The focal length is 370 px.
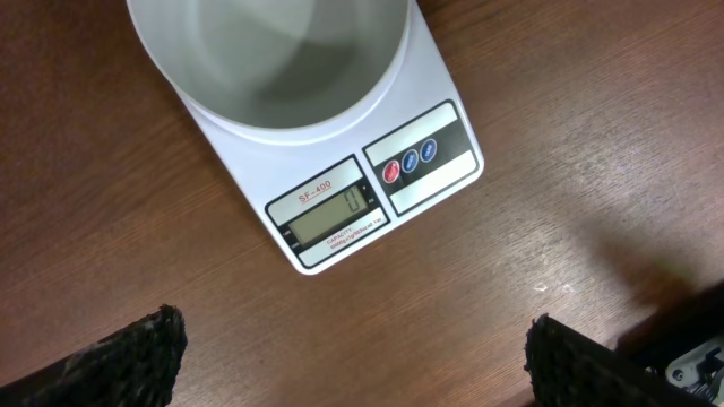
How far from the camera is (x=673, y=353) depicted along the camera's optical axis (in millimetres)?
315

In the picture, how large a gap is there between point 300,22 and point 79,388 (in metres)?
0.19

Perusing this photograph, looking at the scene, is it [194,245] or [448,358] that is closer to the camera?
[194,245]

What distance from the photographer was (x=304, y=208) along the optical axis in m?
0.24

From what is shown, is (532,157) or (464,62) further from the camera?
(532,157)

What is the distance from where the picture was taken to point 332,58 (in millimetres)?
204

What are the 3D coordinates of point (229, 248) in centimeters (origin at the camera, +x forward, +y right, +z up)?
(26.0, -9.5, -3.1)

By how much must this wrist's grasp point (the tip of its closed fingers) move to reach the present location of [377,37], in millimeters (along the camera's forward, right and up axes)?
(95, 8, 120)

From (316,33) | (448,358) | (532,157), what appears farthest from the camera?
(448,358)

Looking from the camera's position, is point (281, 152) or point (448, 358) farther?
point (448, 358)

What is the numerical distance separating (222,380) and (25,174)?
194 mm

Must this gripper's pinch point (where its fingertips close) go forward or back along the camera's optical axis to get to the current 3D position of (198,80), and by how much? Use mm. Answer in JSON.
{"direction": "forward", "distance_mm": 80}

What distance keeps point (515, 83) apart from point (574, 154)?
75mm

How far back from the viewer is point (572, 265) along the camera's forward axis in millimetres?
306

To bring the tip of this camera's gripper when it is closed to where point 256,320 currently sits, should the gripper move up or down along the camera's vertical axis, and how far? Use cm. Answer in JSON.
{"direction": "down", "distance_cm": 5.3}

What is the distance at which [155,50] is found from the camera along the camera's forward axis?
0.504ft

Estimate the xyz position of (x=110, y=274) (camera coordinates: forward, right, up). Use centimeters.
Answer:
(25.1, -17.5, -4.8)

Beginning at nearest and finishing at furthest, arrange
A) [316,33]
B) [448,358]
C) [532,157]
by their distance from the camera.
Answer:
[316,33] < [532,157] < [448,358]

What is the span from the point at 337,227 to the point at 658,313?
0.31m

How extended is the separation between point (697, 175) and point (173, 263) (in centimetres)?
42.4

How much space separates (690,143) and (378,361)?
31.3cm

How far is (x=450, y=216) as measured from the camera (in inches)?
11.05

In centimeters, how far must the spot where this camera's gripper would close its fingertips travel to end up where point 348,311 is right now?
19.5

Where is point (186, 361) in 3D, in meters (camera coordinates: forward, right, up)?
(0.272, -0.133, -0.117)

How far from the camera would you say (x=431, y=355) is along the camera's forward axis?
30.3 cm

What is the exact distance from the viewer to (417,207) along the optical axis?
25.9cm

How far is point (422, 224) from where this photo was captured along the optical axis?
27.8 centimetres
